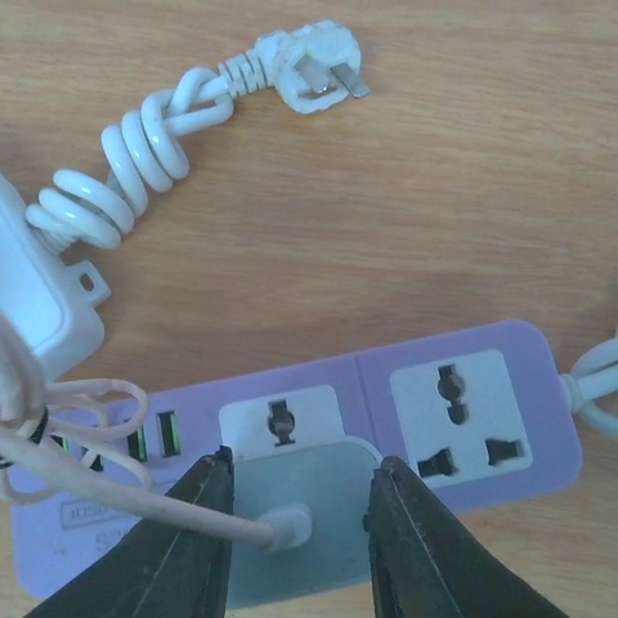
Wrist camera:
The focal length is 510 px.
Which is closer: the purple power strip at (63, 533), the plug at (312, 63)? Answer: The purple power strip is the nearer one.
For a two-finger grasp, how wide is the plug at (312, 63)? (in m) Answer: Somewhere near 0.035 m.
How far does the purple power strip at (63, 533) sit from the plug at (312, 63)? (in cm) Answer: approx 16.8 cm
